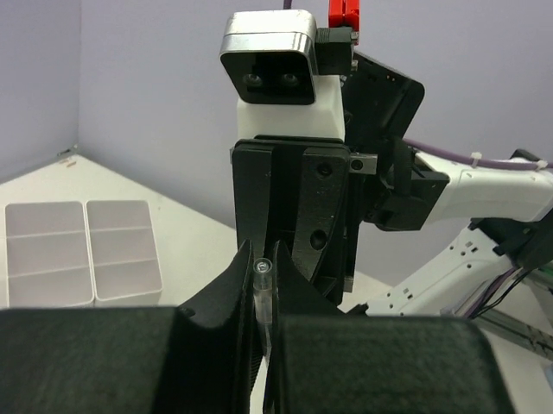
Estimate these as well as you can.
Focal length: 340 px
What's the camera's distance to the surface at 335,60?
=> Roughly 15.0 cm from the viewpoint.
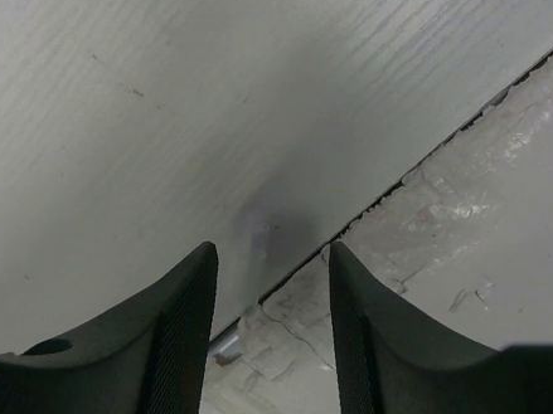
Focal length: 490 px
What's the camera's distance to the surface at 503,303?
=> Roughly 16.7 cm from the viewpoint.
